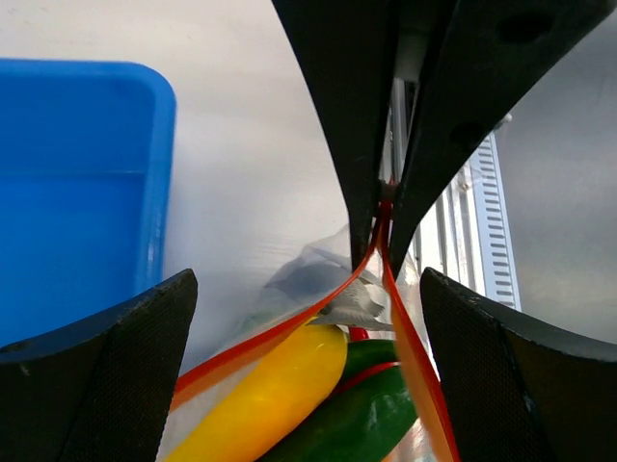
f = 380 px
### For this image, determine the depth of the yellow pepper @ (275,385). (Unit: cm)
19 centimetres.

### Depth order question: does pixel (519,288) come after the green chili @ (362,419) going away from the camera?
Yes.

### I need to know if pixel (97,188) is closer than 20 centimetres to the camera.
No.

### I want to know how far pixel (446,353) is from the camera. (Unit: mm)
124 millimetres.

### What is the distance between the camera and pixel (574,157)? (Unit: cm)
49 centimetres.

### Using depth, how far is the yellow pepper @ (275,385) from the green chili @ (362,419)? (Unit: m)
0.05 metres.

